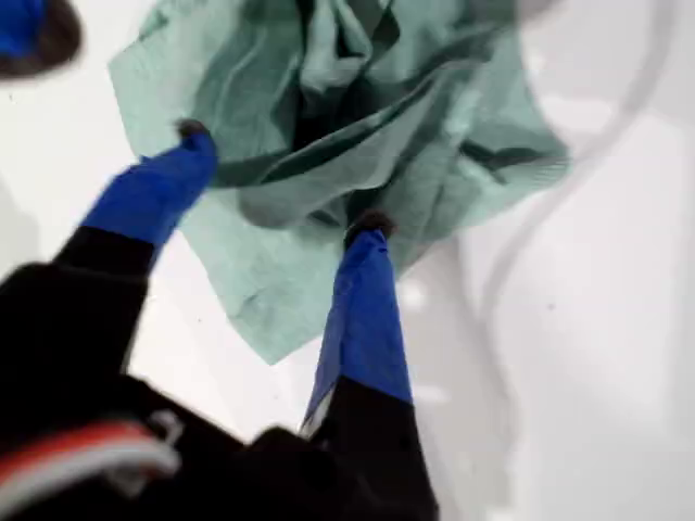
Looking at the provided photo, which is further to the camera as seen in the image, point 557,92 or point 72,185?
point 72,185

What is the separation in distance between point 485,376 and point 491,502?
0.254ft

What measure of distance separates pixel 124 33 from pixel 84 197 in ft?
0.34

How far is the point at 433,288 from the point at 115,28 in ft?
0.71

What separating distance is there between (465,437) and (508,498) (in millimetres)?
41

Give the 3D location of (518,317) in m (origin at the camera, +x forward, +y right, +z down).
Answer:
(0.251, 0.082, 0.027)

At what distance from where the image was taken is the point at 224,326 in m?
0.32

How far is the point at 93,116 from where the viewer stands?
1.019ft

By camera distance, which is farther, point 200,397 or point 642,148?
point 200,397

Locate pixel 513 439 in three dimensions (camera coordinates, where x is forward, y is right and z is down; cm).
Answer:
(27.5, 8.6, 9.1)

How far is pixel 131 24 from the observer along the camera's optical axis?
0.923 feet

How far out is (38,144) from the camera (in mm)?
333

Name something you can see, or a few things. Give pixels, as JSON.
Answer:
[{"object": "cloth", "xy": [327, 130]}]

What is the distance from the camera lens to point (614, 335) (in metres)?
0.24

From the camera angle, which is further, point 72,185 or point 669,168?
point 72,185

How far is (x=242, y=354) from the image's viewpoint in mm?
324

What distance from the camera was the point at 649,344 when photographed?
0.765 ft

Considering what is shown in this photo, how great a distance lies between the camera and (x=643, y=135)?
207mm
